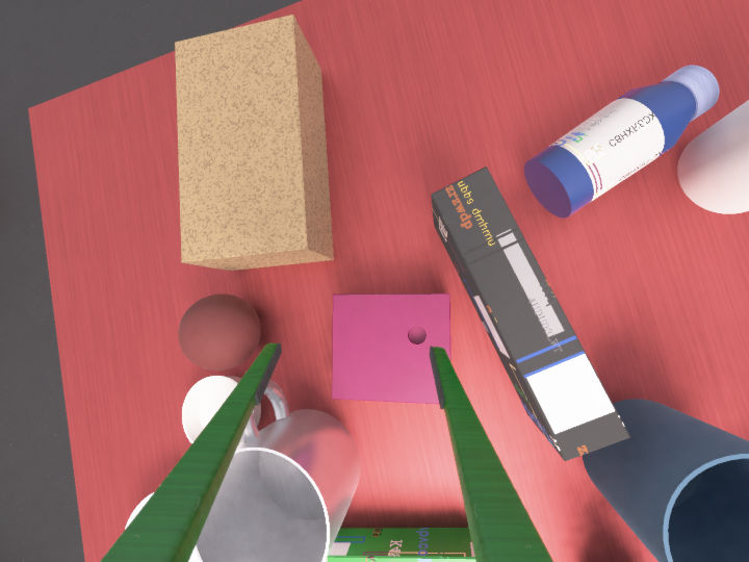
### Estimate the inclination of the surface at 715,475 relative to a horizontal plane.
89 degrees.

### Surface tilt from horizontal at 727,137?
89 degrees.

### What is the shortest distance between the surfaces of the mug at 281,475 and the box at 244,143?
3.1 inches.

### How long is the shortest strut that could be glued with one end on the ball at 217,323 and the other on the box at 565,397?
5.6 inches.

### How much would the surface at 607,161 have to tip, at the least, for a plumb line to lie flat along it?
67 degrees.

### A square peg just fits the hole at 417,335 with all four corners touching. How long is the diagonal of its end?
0.5 inches.

